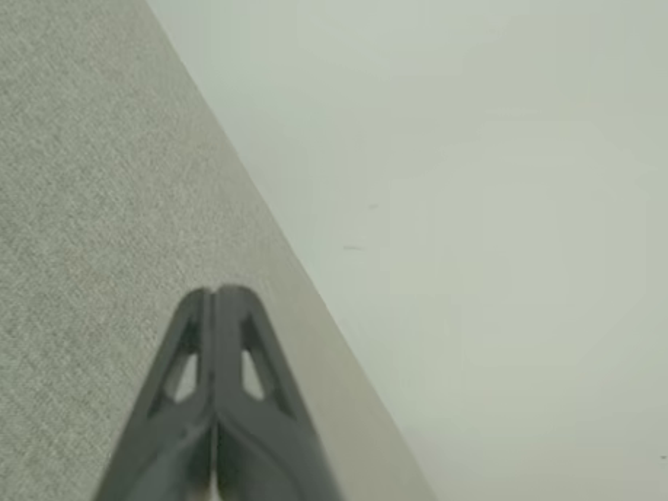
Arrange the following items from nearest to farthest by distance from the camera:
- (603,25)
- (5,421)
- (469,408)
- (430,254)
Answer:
(5,421) → (603,25) → (430,254) → (469,408)

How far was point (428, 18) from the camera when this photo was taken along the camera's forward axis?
60.6cm

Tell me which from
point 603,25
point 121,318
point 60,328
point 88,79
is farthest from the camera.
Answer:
point 603,25

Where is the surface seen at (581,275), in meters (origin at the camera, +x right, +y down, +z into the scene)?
(0.235, 0.026, 0.729)

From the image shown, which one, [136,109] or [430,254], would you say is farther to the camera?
[430,254]

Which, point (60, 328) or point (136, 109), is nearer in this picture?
point (60, 328)

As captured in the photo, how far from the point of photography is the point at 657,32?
24.40 inches

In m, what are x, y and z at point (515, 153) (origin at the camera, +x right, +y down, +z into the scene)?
(0.158, -0.084, 0.666)

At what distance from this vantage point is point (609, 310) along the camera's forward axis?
750 mm

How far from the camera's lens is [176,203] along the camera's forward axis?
357 millimetres

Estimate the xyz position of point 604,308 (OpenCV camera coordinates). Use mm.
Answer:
(264, 58, 748)

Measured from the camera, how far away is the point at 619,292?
2.422 feet

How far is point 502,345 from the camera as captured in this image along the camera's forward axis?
0.766m

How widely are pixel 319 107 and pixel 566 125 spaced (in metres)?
0.212

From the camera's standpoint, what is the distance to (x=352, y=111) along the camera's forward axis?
63.9cm

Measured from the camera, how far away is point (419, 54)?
2.032 feet

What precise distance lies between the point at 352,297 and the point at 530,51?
0.275m

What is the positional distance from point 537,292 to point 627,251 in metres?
0.087

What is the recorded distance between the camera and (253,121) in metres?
0.639

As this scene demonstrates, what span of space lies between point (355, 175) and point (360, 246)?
74 millimetres

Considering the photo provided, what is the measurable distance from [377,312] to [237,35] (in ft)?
1.011

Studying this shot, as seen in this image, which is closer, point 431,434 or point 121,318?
point 121,318

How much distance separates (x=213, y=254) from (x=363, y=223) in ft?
1.098
